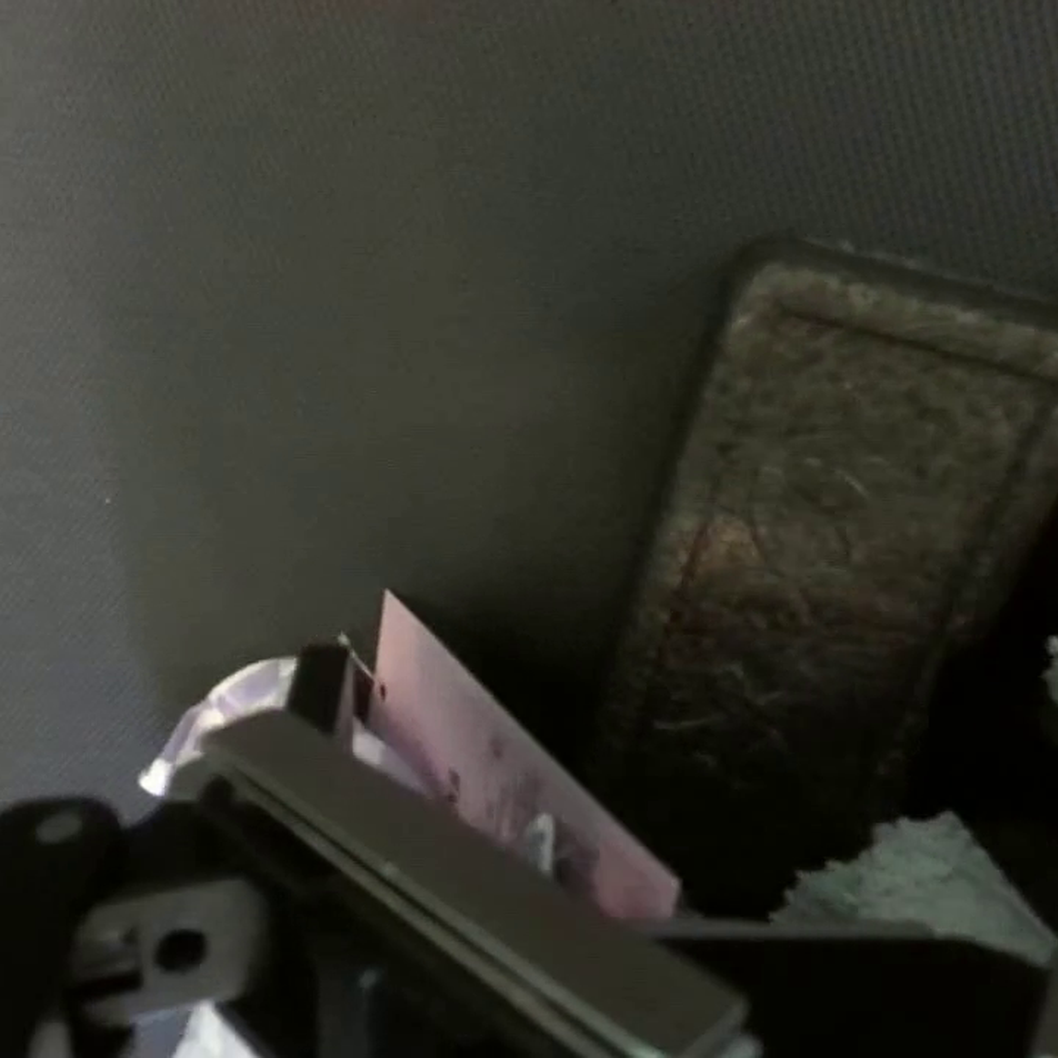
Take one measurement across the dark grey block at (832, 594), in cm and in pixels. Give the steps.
True span ≈ 5.1 cm
Edge pixels: (656, 536), (971, 641)
Span in pixels = √((971 - 656)² + (641 - 536)²) = 332 px
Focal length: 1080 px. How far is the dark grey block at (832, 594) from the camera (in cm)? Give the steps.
Depth = focal length × true span / span in pixels = 1080 × 5.1 / 332 = 16.6 cm
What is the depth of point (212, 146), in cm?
19.2
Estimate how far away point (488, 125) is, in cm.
18.2
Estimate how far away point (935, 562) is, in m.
0.165
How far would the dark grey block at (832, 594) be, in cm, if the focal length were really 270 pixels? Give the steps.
Depth = focal length × true span / span in pixels = 270 × 5.1 / 332 = 4.1 cm
